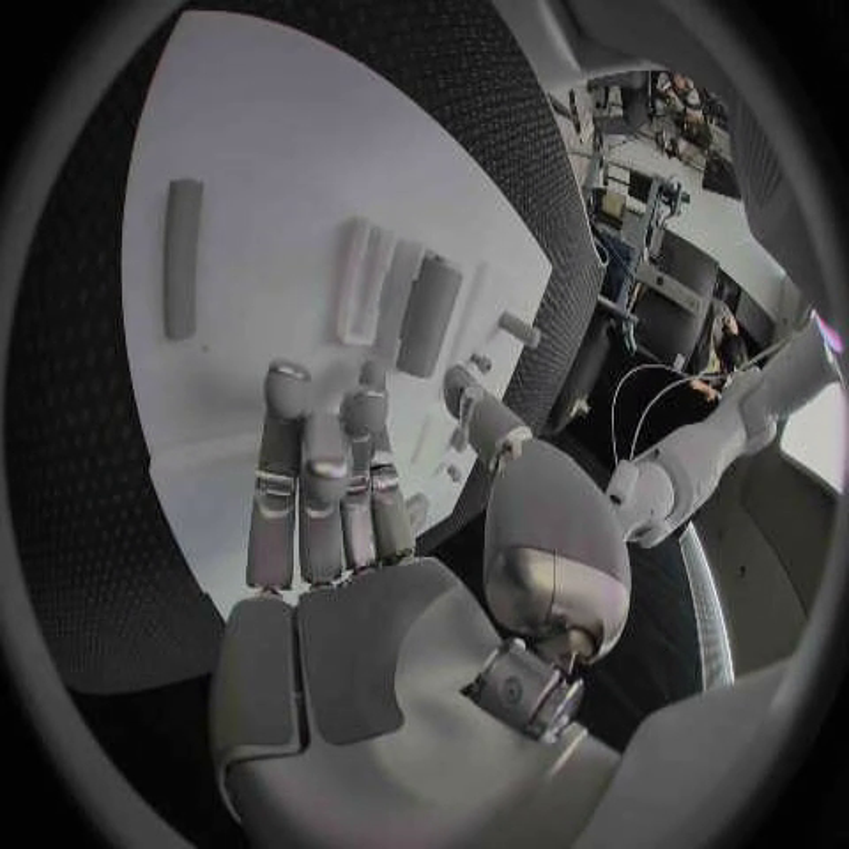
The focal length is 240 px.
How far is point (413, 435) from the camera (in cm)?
23.1
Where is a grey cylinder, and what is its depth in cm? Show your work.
Location: (428, 308)
Endpoints: (407, 310), (447, 323)
Size in the image = sqrt((447 - 407)^2 + (323 - 310)^2) = 42 px
Real size ≈ 2.5 cm
Distance = focal length * real size / size in the image = 240 * 2.5 / 42 = 14.3 cm
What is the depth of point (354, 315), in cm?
12.7
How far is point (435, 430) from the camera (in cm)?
25.0
